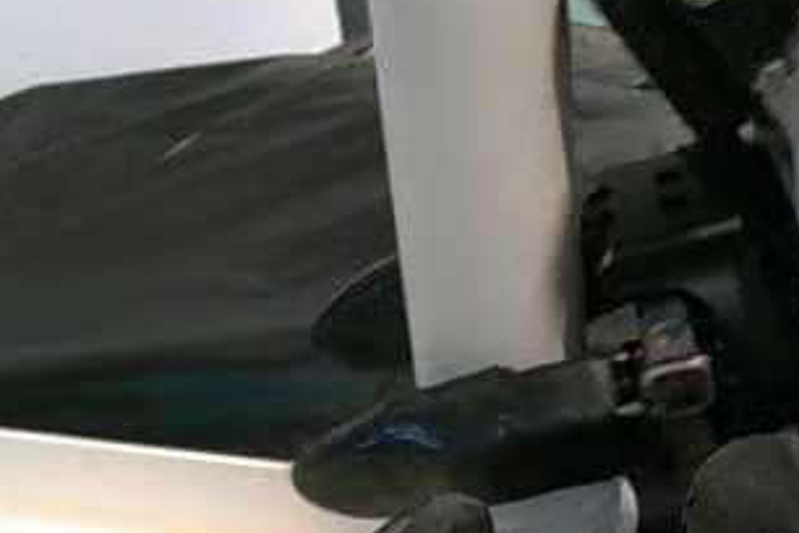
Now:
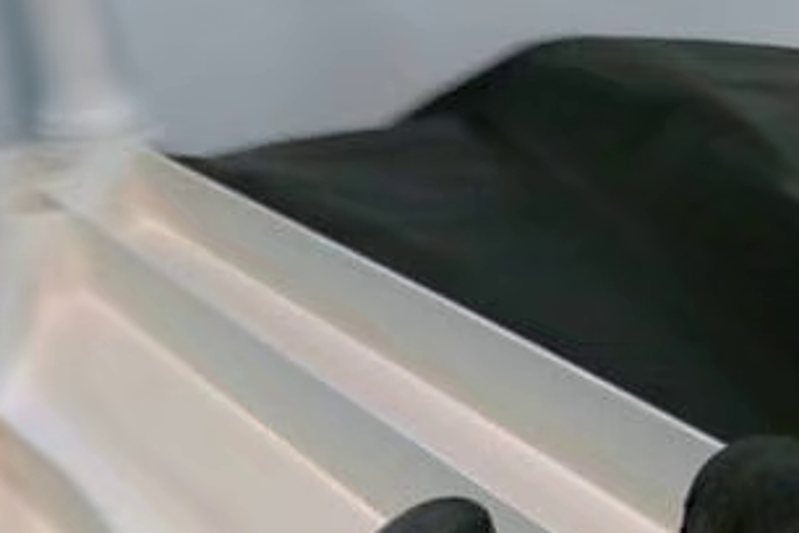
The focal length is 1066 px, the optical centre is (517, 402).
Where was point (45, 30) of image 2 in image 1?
out of view
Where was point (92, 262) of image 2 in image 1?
out of view
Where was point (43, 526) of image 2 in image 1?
out of view
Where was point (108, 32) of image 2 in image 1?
out of view
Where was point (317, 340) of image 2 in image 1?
out of view
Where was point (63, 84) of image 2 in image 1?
out of view
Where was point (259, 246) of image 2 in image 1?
out of view
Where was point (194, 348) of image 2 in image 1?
out of view
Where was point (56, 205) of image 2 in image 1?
out of view
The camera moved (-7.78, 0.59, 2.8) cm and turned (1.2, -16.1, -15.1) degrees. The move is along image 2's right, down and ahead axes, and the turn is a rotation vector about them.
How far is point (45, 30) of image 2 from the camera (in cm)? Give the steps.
Same point in image 1: out of view, so can't triangulate
Depth ≈ 39.5 cm
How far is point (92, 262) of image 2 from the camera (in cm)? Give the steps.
Same point in image 1: out of view, so can't triangulate
Depth ≈ 33.4 cm
